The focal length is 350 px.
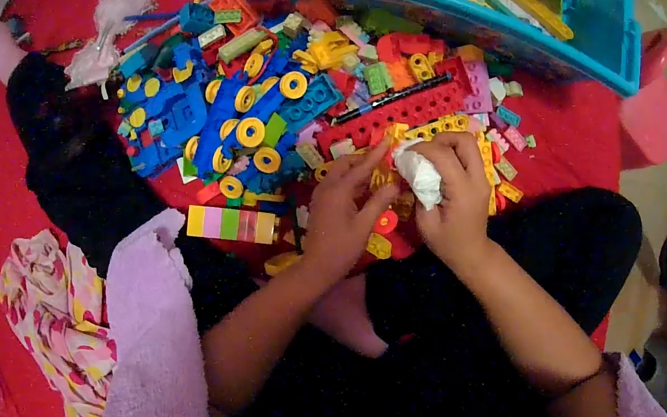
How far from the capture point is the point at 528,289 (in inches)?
10.54

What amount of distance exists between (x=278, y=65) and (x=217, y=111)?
81 millimetres

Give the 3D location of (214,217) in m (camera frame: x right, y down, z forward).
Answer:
(-0.127, 0.007, 0.353)

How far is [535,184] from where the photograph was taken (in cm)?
39.7

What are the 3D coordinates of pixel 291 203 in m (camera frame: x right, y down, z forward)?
(-0.049, -0.006, 0.393)

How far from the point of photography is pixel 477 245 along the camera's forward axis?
10.60 inches

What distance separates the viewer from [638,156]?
626 millimetres

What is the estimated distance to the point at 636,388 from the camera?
0.600ft

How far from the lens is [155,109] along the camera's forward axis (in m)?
0.364

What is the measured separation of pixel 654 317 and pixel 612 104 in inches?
59.13

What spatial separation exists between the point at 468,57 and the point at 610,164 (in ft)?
0.917

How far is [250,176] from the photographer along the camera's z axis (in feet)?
1.243

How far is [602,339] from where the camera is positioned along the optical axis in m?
0.415

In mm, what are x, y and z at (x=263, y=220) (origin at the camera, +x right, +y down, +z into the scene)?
(-74, 12, 359)

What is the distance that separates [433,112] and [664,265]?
1591mm

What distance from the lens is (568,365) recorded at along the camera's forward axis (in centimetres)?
23.6
